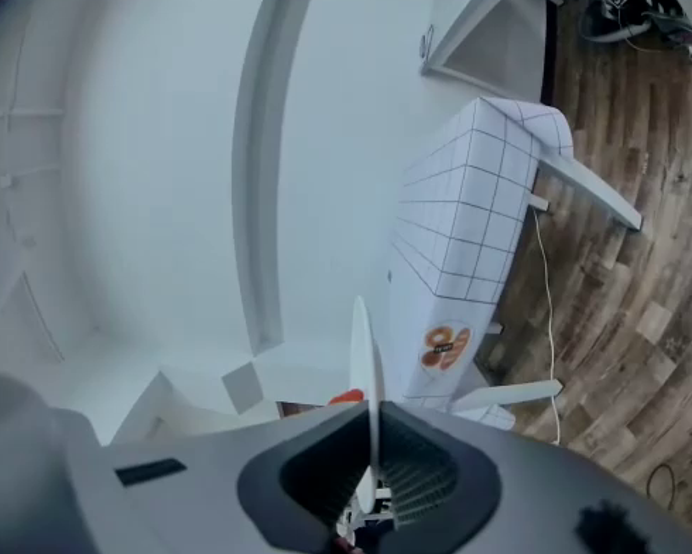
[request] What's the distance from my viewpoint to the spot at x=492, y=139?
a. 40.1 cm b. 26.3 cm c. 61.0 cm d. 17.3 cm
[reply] b
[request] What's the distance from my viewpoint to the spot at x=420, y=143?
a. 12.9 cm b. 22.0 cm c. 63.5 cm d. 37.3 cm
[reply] c
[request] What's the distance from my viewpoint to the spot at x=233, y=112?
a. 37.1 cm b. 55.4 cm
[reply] b
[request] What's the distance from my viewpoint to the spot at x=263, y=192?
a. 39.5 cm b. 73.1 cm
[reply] b
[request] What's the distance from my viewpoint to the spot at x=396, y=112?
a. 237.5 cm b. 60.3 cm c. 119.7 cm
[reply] b
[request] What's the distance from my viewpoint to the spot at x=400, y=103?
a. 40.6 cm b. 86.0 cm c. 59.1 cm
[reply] c
